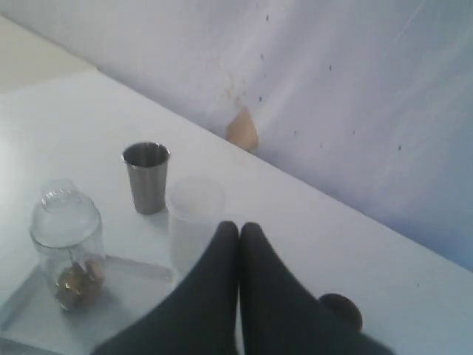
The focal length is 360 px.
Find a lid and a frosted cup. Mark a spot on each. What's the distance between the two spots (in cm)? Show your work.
Lid: pixel (66, 216), depth ≈ 46.3 cm
Frosted cup: pixel (196, 197), depth ≈ 64.4 cm
Difference in the image plane ≈ 14.3 cm
Depth difference = 64.4 - 46.3 = 18.1 cm
Straight-line distance = sqrt(difference in the image plane^2 + depth difference^2) = sqrt(14.3^2 + 18.1^2) = 23.1 cm
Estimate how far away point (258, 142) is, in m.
0.988
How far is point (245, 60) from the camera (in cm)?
90.1
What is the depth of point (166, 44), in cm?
104.5
